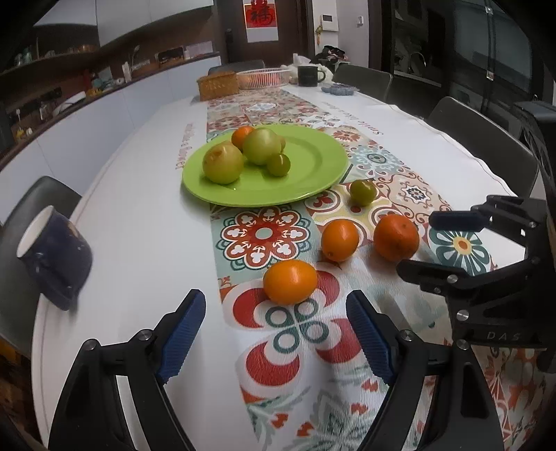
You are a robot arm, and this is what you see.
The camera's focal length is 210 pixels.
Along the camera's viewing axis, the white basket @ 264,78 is 72 centimetres out.
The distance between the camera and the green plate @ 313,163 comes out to 27 centimetres.
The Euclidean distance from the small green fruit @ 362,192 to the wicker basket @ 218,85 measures 77 centimetres.
